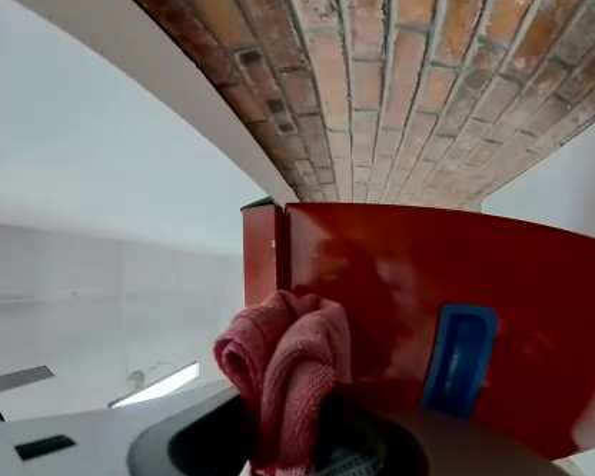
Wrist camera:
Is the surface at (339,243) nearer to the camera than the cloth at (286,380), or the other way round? the cloth at (286,380)
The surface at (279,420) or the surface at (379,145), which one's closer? the surface at (279,420)
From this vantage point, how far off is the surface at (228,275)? 121.2 inches
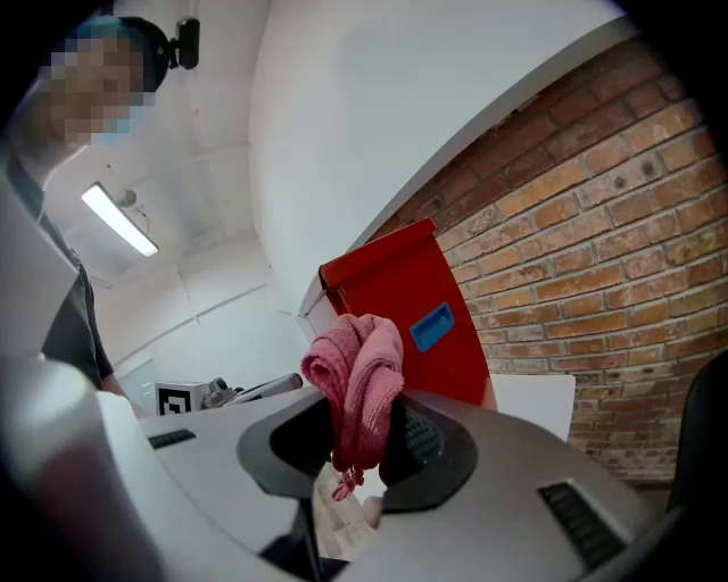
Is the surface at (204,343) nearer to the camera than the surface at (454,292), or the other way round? the surface at (454,292)
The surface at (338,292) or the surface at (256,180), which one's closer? the surface at (338,292)
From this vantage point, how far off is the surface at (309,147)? 22.6 inches
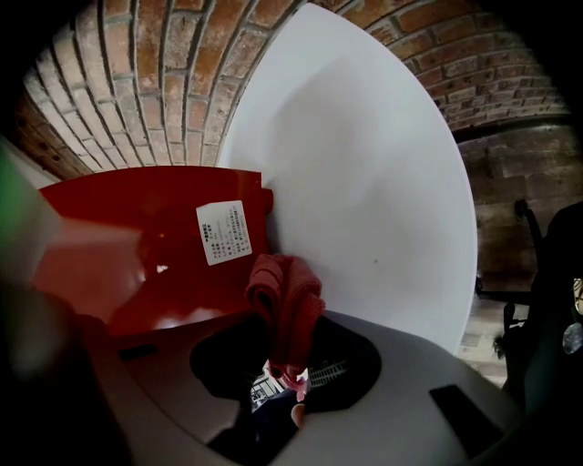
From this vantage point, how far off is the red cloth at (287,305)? 3.6 inches
